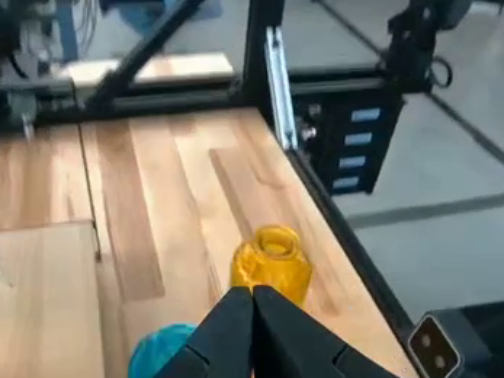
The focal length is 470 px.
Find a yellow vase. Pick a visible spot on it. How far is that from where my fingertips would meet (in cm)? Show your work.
Where the fingertips would meet: pixel (255, 308), depth: about 11.0 cm
Yellow vase: pixel (269, 260), depth: about 33.9 cm
Forward = object depth - fingertip depth = 33.9 - 11.0 = 22.9 cm
Right of the fingertips: about 3.1 cm
Down from the fingertips: about 0.6 cm
Straight-line distance = sqrt(forward^2 + right^2 + down^2) = sqrt(22.9^2 + 3.1^2 + 0.6^2) = 23.1 cm
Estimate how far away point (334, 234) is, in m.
0.490
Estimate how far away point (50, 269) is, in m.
0.382
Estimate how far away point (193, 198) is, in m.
0.522
